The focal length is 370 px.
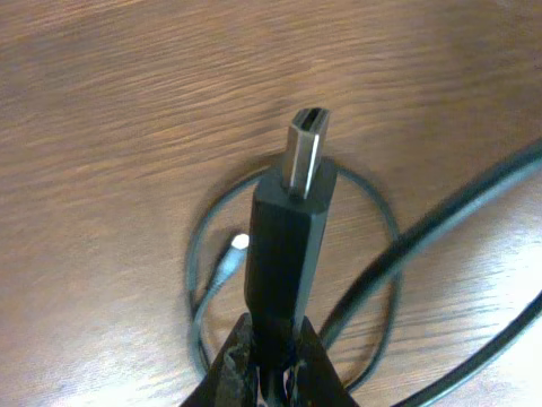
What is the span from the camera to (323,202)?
0.240 feet

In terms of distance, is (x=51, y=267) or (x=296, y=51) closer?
(x=296, y=51)

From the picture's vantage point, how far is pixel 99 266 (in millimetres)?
254

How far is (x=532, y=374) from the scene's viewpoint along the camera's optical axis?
262 millimetres

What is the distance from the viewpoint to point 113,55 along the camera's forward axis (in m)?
0.225

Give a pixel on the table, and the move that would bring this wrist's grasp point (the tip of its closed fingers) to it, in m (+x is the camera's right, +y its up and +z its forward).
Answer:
(67,135), offset (-0.131, 0.077, 0.141)

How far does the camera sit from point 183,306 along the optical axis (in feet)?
0.848

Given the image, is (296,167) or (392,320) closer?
(296,167)

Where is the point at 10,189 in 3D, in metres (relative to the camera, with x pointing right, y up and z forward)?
(-0.171, 0.009, 0.244)

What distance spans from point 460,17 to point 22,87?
10.70 inches

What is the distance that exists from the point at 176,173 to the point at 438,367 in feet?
0.762

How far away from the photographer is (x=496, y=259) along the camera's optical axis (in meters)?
0.246

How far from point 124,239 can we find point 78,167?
5.5 cm

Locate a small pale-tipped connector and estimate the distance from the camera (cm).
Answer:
[238, 240], 24.6 cm

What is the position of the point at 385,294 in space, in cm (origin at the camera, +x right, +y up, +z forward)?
(8.0, -6.3, 25.4)

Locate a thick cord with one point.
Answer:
(534, 154)

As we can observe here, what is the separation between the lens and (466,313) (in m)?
0.254

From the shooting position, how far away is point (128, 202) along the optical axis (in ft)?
0.801

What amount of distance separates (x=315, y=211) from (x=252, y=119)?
0.170 metres

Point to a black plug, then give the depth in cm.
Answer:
(289, 249), 7.4 cm

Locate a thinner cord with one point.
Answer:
[193,266]

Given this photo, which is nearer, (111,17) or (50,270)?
(111,17)
